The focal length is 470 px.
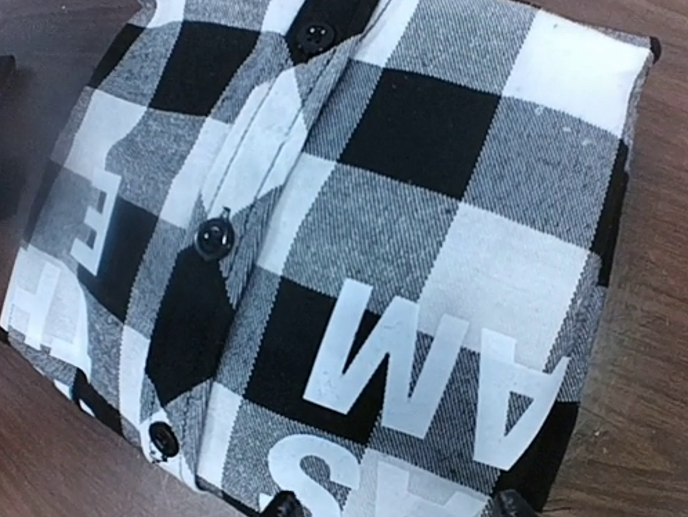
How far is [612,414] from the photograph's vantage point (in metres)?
0.137

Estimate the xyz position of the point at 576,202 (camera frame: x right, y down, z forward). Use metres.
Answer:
(0.064, -0.016, 0.118)

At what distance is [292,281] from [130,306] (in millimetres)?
57

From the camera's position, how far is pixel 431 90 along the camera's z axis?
13.4 centimetres

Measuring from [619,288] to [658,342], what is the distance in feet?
0.081

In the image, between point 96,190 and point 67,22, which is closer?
point 96,190

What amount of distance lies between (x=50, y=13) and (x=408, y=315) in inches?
14.40

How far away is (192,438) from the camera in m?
0.130

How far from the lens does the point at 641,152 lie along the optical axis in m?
0.152

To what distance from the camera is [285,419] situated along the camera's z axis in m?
0.127

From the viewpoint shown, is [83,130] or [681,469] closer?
[681,469]

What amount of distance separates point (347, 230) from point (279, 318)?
0.031 metres

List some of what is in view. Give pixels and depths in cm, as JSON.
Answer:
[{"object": "check shirt", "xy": [355, 214], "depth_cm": 12.7}]

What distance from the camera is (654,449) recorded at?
13.0 cm

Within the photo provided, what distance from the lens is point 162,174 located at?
0.146 metres

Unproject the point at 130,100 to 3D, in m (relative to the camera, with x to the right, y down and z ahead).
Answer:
(-0.086, -0.063, 0.167)

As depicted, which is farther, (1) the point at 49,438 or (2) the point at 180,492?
(1) the point at 49,438

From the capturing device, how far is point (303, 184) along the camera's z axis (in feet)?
0.439
